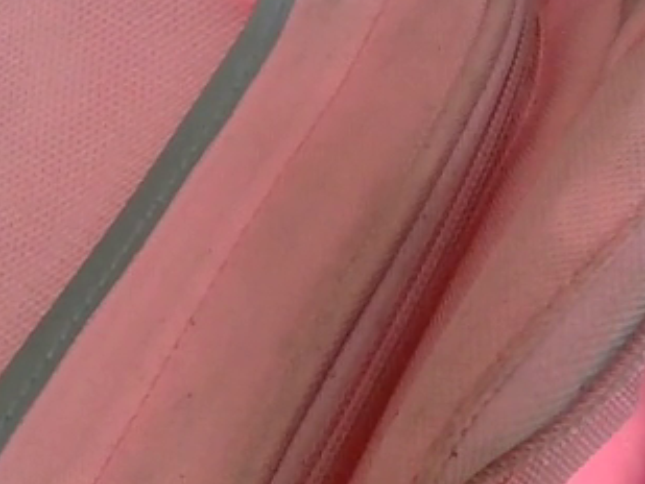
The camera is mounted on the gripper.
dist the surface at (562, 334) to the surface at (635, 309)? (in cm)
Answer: 1.4 cm
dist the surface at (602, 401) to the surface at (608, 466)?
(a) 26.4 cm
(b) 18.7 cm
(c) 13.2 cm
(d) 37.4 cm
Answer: b
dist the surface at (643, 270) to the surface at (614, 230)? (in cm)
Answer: 0.7 cm
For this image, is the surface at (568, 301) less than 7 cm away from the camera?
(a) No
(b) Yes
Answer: a
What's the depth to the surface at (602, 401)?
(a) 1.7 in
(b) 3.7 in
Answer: b
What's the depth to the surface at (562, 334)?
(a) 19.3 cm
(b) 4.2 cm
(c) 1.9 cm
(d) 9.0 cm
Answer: d
